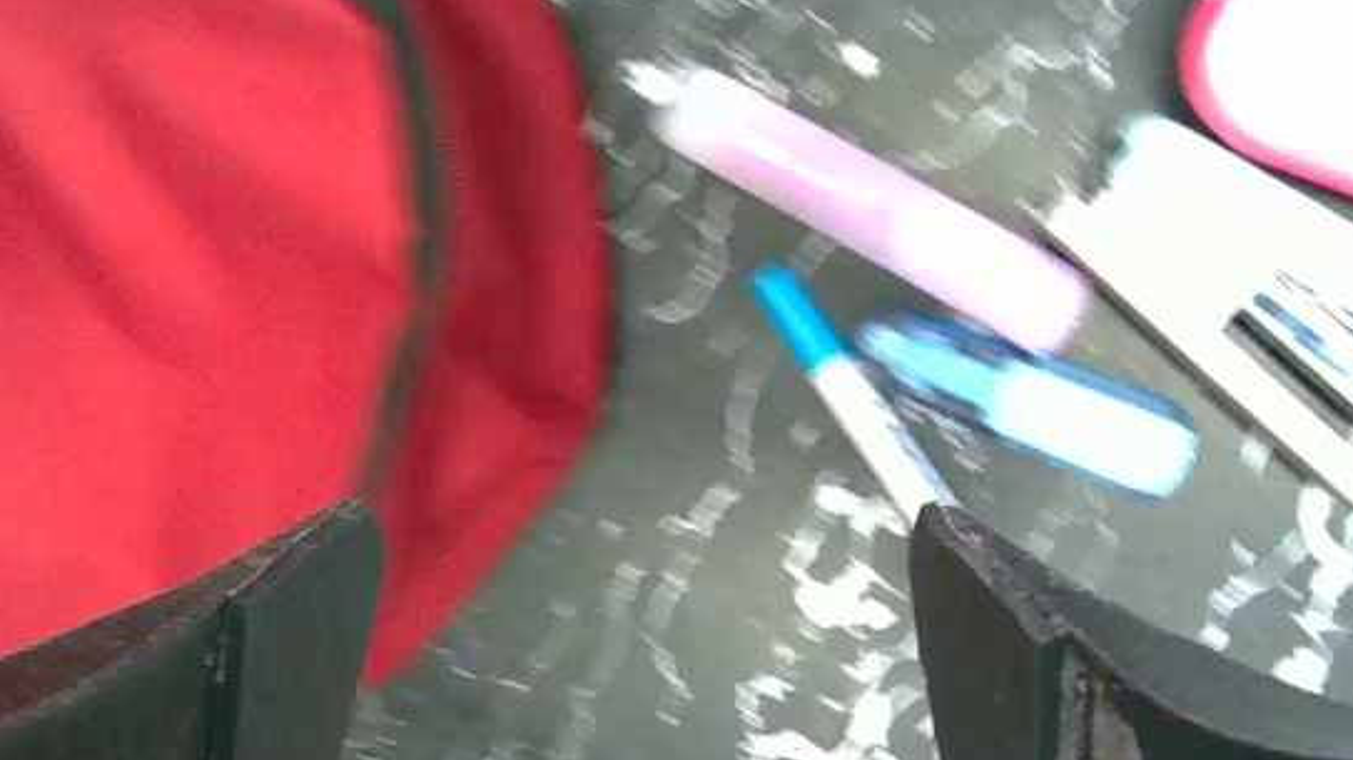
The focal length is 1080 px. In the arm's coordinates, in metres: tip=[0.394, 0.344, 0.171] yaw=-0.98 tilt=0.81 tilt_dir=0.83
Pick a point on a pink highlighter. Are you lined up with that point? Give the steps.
Pink highlighter: pixel (963, 257)
Spot straight below the gripper: (798, 411)
Error right in the picture: about 0.043 m
Error up in the picture: about 0.041 m
Picture right, in the arm's axes = (cos(yaw), sin(yaw)) = (cos(-0.98), sin(-0.98)) = (0.557, -0.830)
Picture up, in the arm's axes = (-sin(yaw), cos(yaw)) = (0.830, 0.557)
Move = error right * picture right + error up * picture up = 0.043 * (0.557, -0.830) + 0.041 * (0.830, 0.557) = (0.058, -0.013) m
Goal = tip + move = (0.394, 0.344) + (0.058, -0.013) = (0.452, 0.331) m
Distance to move = sqrt(0.058^2 + (-0.013)^2) = 0.059 m
Lined up (within 0.02 m)? 0.059 >= 0.02, so no
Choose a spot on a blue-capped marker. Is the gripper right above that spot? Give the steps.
Blue-capped marker: pixel (860, 402)
Spot straight below the gripper: (798, 411)
Error right in the picture: about 0.018 m
Error up in the picture: about 0.004 m
Picture right, in the arm's axes = (cos(yaw), sin(yaw)) = (cos(-0.98), sin(-0.98)) = (0.557, -0.830)
Picture up, in the arm's axes = (-sin(yaw), cos(yaw)) = (0.830, 0.557)
Move = error right * picture right + error up * picture up = 0.018 * (0.557, -0.830) + 0.004 * (0.830, 0.557) = (0.013, -0.013) m
Goal = tip + move = (0.394, 0.344) + (0.013, -0.013) = (0.407, 0.331) m
Distance to move = sqrt(0.013^2 + (-0.013)^2) = 0.018 m
Lined up (within 0.02 m)? 0.018 < 0.02, so yes
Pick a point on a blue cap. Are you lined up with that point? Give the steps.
Blue cap: pixel (778, 290)
Spot straight below the gripper: (798, 411)
Error right in the picture: about -0.004 m
Error up in the picture: about 0.034 m
Picture right, in the arm's axes = (cos(yaw), sin(yaw)) = (cos(-0.98), sin(-0.98)) = (0.557, -0.830)
Picture up, in the arm's axes = (-sin(yaw), cos(yaw)) = (0.830, 0.557)
Move = error right * picture right + error up * picture up = -0.004 * (0.557, -0.830) + 0.034 * (0.830, 0.557) = (0.026, 0.022) m
Goal = tip + move = (0.394, 0.344) + (0.026, 0.022) = (0.420, 0.366) m
Distance to move = sqrt(0.026^2 + 0.022^2) = 0.034 m
Lined up (within 0.02 m)? 0.034 >= 0.02, so no
